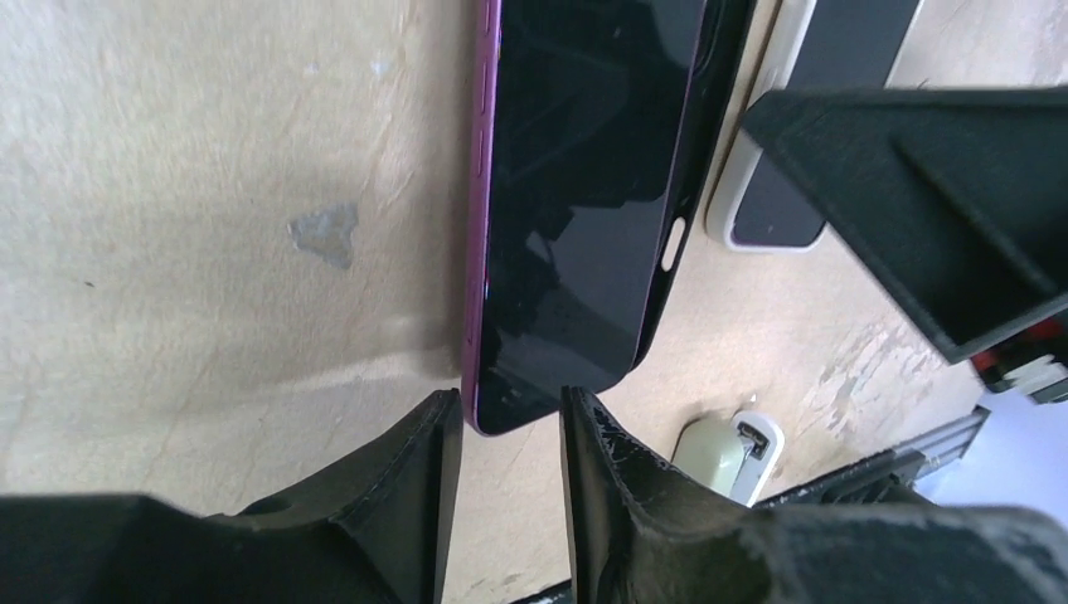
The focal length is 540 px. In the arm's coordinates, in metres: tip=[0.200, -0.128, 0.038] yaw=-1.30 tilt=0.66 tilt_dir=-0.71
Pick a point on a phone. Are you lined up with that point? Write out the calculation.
Phone: at (606, 72)
Spot straight below the gripper: (482, 366)
Offset right in the picture: about 0.039 m
Offset up in the picture: about 0.081 m
Picture right, in the arm's axes = (cos(yaw), sin(yaw)) = (cos(-1.30), sin(-1.30)) = (0.267, -0.964)
Picture up, in the arm's axes = (-sin(yaw), cos(yaw)) = (0.964, 0.267)
Move = offset right * picture right + offset up * picture up = 0.039 * (0.267, -0.964) + 0.081 * (0.964, 0.267) = (0.088, -0.016) m
Goal = tip + move = (0.200, -0.128) + (0.088, -0.016) = (0.288, -0.144) m
Length of the move = sqrt(0.088^2 + (-0.016)^2) = 0.089 m
Lined up (within 0.02 m)? 0.089 >= 0.02, so no
